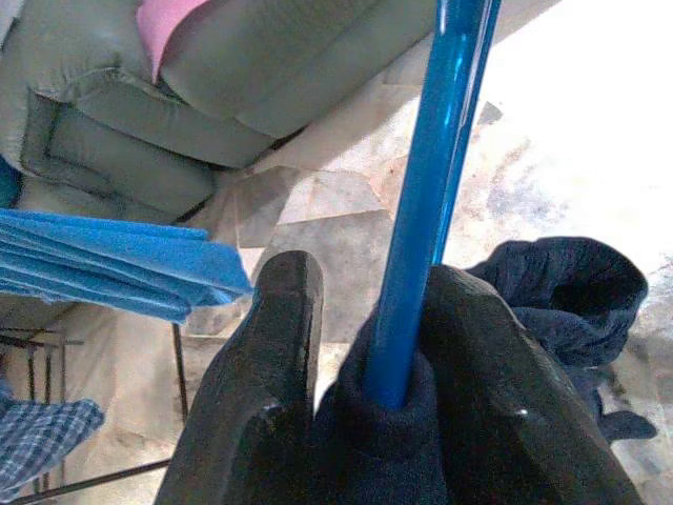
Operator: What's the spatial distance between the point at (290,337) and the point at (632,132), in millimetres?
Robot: 826 mm
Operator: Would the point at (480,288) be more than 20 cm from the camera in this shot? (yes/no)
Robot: no
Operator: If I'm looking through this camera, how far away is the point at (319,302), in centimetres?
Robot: 8.0 cm
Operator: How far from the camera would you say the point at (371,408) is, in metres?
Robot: 0.071 m
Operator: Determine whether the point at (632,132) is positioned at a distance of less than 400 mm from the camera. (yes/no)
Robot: no
